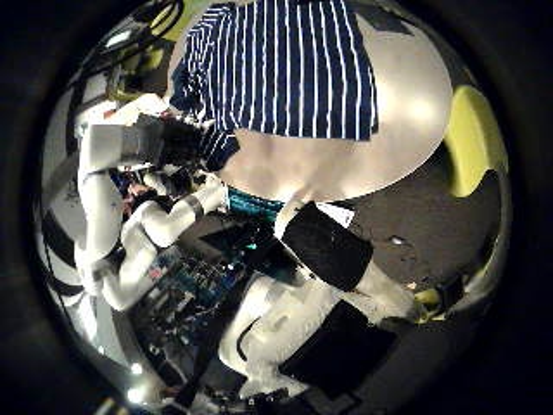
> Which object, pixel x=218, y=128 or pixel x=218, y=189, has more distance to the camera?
Pixel x=218, y=189
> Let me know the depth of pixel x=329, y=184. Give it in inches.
11.1 inches
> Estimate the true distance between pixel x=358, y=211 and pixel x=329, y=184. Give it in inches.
38.0 inches
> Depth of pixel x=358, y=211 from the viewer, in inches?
39.8 inches
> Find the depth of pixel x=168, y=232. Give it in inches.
13.1 inches
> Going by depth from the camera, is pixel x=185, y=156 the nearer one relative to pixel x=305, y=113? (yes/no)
No
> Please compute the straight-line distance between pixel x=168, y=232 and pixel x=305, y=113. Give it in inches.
19.1 inches
